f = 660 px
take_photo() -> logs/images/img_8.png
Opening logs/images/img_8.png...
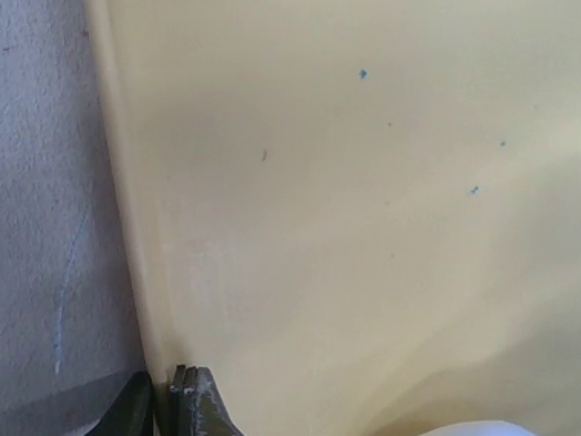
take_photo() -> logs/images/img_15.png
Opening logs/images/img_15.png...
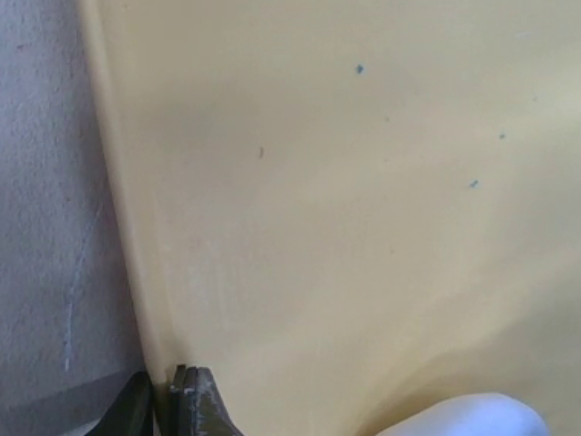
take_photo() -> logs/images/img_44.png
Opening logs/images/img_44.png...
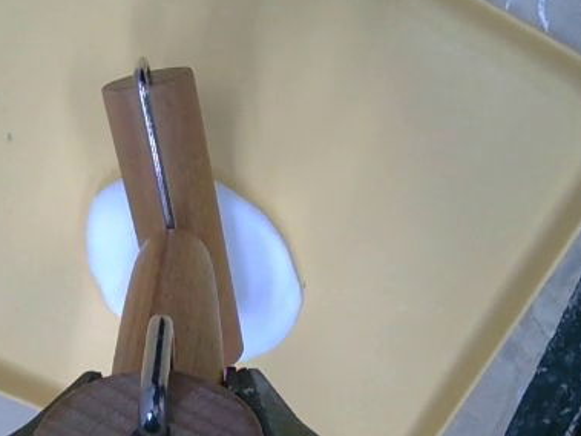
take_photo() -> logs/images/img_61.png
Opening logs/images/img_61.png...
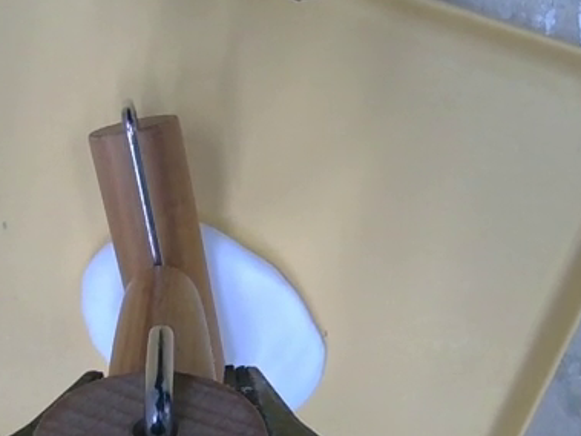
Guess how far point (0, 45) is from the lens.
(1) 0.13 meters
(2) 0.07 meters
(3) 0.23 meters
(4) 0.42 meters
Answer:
3
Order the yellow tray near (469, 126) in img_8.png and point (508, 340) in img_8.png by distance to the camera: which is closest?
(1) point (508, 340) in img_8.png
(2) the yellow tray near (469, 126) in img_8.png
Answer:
2
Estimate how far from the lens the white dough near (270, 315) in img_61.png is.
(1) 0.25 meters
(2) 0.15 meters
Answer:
1
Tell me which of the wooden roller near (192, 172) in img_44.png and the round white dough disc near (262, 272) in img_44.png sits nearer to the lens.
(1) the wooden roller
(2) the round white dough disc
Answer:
1
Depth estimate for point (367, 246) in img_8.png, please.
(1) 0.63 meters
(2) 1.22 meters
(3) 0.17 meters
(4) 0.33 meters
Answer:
3
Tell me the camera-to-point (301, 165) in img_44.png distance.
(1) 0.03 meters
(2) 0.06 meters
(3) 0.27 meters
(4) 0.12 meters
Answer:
3
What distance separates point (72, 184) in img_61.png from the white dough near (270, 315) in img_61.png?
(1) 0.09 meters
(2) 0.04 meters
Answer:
1
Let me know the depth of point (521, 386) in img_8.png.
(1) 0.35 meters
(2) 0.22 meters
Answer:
2
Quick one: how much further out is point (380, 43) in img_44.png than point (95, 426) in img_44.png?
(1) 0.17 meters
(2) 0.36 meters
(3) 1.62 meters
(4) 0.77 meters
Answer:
1
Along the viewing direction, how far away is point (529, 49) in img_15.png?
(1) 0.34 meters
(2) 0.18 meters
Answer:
2
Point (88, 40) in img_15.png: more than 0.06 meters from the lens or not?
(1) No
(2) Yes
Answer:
2
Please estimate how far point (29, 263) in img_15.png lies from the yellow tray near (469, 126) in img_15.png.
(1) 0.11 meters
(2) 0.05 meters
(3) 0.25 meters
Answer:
1
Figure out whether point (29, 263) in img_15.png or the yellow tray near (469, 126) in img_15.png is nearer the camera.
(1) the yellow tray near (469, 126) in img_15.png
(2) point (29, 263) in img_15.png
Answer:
2
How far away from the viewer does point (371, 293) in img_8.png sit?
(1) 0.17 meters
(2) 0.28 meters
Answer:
1
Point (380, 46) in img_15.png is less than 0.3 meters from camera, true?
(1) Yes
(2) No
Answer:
1
